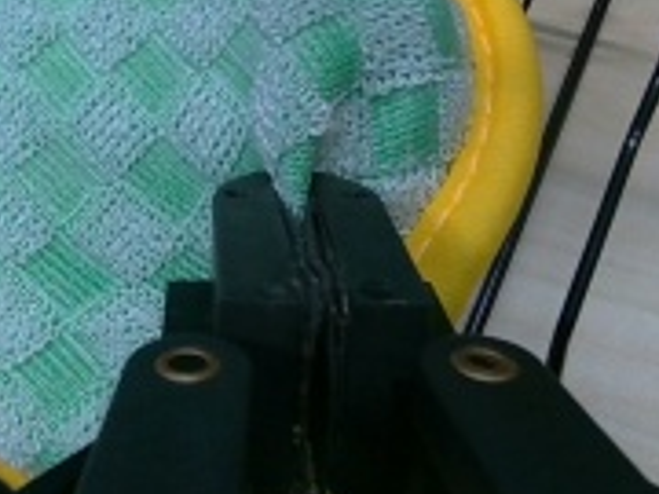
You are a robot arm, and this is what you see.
Q1. How far do you reckon the point at <444, 268> is from the green-and-yellow scrubber at <159, 96>? Roughly is fine. Reply in plain English.
A1. Roughly 0.05 metres.

Q2. Are the camera and the green-and-yellow scrubber at <159, 96> less than 0.06 metres apart?
A2. no

Q3. What's the spatial distance between the point at <203, 210> and the point at <415, 107>? Roughly is fine. Reply in plain English.
A3. I get 0.03 metres.

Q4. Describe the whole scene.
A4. A black two-jawed gripper reaches in from the bottom and holds a pinch of textured fabric with a green and pale grey checked pattern and yellow trim. On the right, thin black bars run at a slant above a pale surface.

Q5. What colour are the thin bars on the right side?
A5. Black.

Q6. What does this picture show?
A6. A black gripper is pinching a fold of a green and pale grey checked cloth item with a yellow edge.

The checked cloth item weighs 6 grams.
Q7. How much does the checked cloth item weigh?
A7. It weighs 6 grams.

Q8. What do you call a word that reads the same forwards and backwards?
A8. It is called a palindrome.

